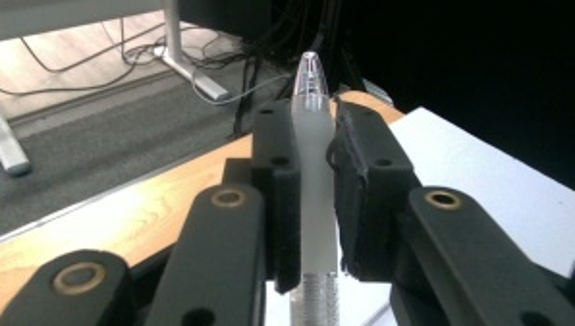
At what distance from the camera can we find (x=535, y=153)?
3.492 feet

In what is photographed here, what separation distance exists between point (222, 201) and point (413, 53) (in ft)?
4.250

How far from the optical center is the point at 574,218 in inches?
15.60

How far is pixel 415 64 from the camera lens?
127.2 cm

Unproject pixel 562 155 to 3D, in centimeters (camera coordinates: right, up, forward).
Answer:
(66.6, 1.8, 101.5)

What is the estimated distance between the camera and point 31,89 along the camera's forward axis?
1576 mm

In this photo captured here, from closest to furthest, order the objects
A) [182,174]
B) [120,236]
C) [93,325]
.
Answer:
[93,325]
[120,236]
[182,174]

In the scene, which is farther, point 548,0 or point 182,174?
point 548,0

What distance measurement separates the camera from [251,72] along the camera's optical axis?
6.179 feet

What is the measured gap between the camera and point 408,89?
52.12 inches

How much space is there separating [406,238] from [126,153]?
54.72 inches

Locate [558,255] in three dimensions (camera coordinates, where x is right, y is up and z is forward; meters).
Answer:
(0.233, -0.080, 0.357)

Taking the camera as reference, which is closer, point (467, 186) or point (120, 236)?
point (120, 236)

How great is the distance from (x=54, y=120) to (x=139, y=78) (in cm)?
39.9

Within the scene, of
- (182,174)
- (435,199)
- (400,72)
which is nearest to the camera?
(435,199)

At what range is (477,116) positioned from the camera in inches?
45.69

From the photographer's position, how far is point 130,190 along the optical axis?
390mm

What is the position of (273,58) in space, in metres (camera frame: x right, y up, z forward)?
(-0.065, 0.462, 1.872)

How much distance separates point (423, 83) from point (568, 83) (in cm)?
39.3

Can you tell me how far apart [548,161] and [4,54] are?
6.657ft

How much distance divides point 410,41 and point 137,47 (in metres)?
1.250

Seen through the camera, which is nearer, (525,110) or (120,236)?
(120,236)

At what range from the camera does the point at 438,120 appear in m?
0.507
